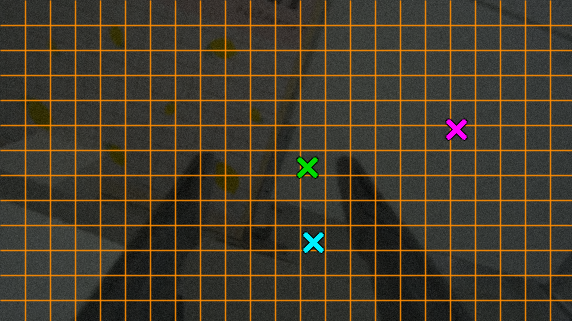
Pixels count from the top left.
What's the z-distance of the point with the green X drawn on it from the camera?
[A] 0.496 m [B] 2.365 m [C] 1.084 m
C
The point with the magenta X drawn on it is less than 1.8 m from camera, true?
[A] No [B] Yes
B
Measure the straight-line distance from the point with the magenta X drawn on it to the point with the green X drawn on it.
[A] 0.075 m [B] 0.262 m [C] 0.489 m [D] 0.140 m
C
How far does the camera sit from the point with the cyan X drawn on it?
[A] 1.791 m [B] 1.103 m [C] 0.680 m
B
